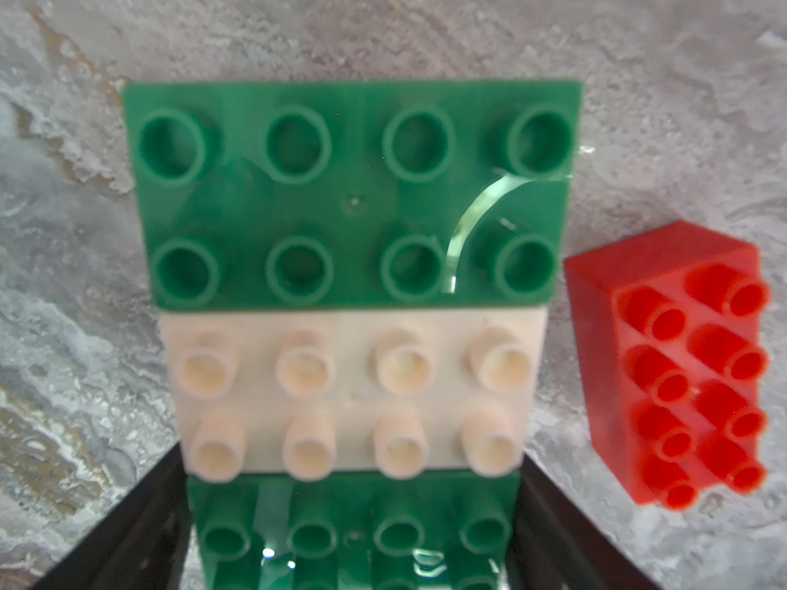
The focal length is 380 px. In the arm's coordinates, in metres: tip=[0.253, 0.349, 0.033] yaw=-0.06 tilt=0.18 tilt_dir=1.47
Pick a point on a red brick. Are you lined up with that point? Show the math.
Red brick: at (665, 364)
Spot straight below the gripper: (343, 461)
Error right in the picture ≈ 0.073 m
Error up in the picture ≈ 0.026 m
Picture right, in the arm's axes = (cos(yaw), sin(yaw)) = (cos(-0.06), sin(-0.06)) = (0.998, -0.060)
Picture up, in the arm's axes = (-sin(yaw), cos(yaw)) = (0.060, 0.998)
Move = error right · picture right + error up · picture up = 0.073 · (0.998, -0.060) + 0.026 · (0.060, 0.998) = (0.074, 0.022) m
Goal = tip + move = (0.253, 0.349) + (0.074, 0.022) = (0.327, 0.371) m
Distance to move = √(0.074² + 0.022²) = 0.077 m
Lined up (within 0.02 m)? 0.077 ≥ 0.02, so no
